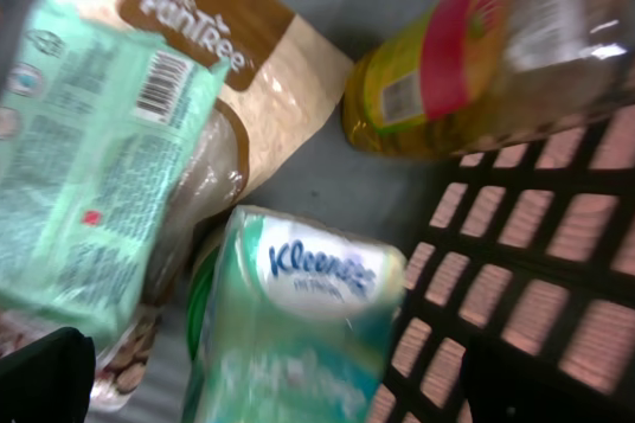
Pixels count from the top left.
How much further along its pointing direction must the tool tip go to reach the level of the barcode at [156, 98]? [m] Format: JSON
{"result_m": 0.087}
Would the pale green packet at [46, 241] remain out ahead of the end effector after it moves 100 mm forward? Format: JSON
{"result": false}
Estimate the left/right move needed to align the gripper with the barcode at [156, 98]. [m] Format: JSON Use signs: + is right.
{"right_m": -0.044}
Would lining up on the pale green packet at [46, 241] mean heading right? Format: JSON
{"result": false}
